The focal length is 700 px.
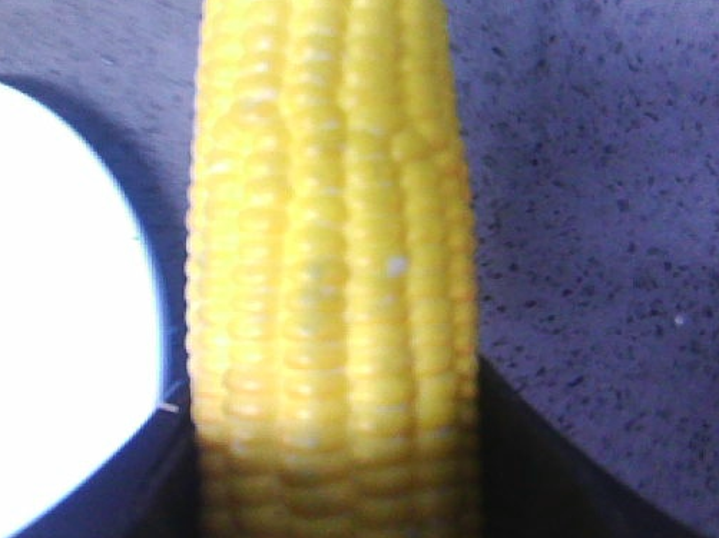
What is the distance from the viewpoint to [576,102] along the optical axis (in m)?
0.198

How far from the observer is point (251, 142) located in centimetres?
9.0

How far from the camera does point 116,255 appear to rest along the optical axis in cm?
21.8

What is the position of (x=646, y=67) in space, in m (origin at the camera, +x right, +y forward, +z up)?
(0.078, 0.194, 0.055)

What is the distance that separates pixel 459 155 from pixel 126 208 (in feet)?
0.452

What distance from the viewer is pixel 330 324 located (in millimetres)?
85

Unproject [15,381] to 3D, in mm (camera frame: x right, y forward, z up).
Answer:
(-113, 230, -37)

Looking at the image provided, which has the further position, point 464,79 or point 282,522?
point 464,79

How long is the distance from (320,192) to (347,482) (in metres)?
0.035

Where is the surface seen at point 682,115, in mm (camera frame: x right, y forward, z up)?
(85, 191, 41)

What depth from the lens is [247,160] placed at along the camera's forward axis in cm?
9.0

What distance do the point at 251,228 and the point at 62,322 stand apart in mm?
163

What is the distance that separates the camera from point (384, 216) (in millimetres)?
88

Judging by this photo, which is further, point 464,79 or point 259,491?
point 464,79

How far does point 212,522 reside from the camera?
75 millimetres

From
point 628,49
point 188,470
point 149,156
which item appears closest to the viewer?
point 188,470

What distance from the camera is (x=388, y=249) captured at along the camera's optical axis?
0.289 ft

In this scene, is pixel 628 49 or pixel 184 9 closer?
pixel 628 49

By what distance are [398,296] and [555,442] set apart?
0.025m

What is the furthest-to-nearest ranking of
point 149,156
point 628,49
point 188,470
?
1. point 149,156
2. point 628,49
3. point 188,470

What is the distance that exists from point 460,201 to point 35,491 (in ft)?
0.629

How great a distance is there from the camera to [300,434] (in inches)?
3.32

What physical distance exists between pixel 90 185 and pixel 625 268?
0.522ft
